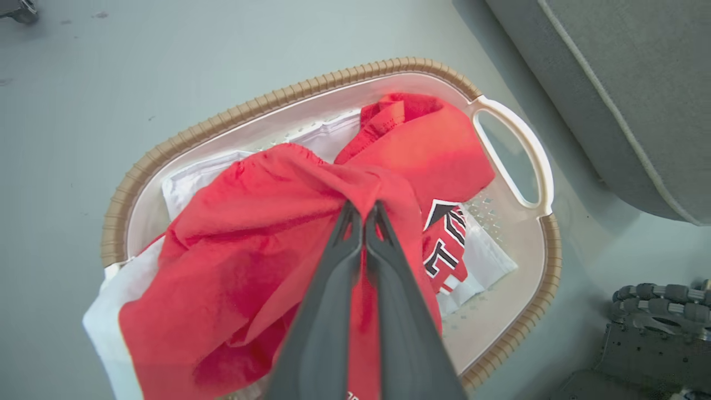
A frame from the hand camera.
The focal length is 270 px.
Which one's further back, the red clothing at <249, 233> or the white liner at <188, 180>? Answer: The white liner.
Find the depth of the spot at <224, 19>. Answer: 350 mm.
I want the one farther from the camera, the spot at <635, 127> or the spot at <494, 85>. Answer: The spot at <494, 85>.
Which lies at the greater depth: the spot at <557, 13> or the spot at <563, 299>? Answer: The spot at <563, 299>.
